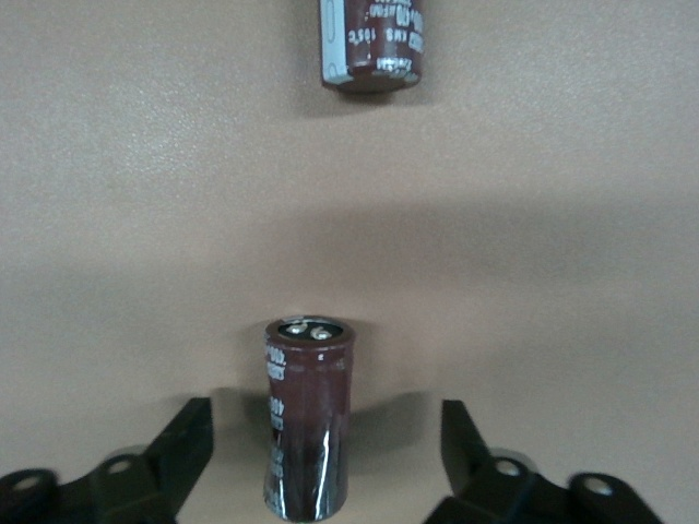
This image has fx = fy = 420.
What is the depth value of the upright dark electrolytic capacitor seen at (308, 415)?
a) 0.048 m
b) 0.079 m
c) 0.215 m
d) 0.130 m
d) 0.130 m
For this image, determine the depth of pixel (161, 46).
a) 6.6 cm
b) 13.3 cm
b) 13.3 cm
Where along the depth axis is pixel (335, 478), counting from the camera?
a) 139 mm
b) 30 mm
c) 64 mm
a) 139 mm
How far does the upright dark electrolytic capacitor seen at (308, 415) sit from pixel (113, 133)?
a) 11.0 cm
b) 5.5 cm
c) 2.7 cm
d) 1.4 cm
a) 11.0 cm
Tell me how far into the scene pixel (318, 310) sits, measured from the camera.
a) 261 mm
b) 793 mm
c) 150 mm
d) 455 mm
c) 150 mm
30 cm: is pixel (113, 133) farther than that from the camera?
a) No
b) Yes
a) No
